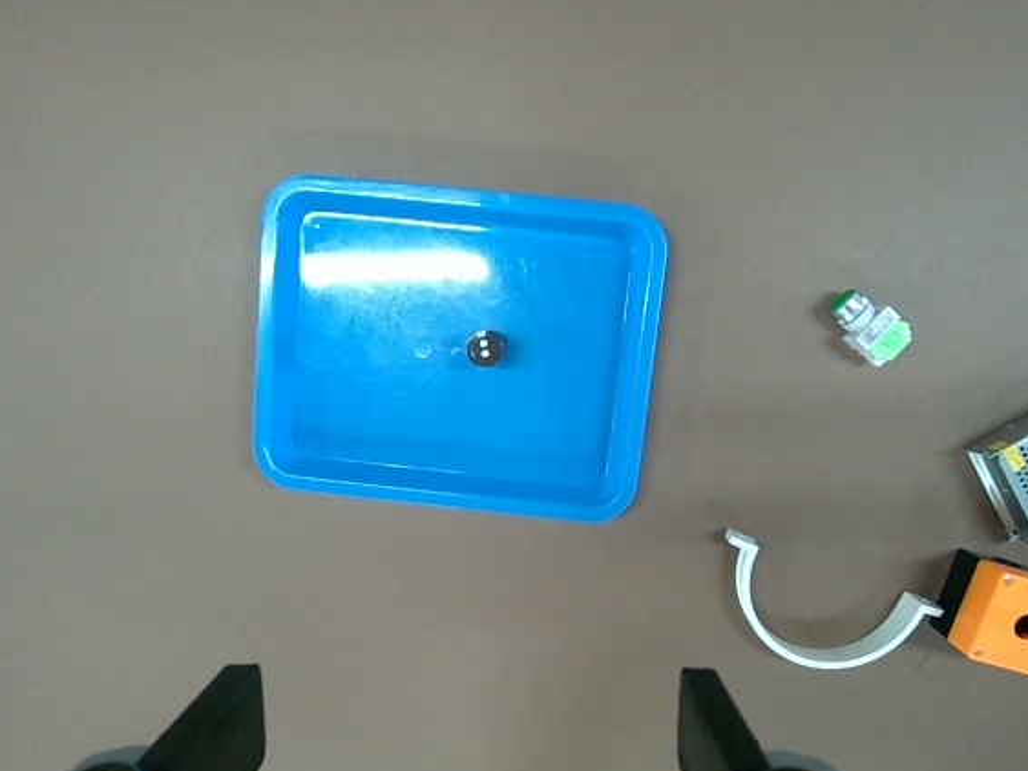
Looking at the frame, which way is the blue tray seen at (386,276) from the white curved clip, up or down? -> up
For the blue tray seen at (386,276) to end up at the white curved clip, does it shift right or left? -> right
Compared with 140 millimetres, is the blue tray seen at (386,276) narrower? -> no
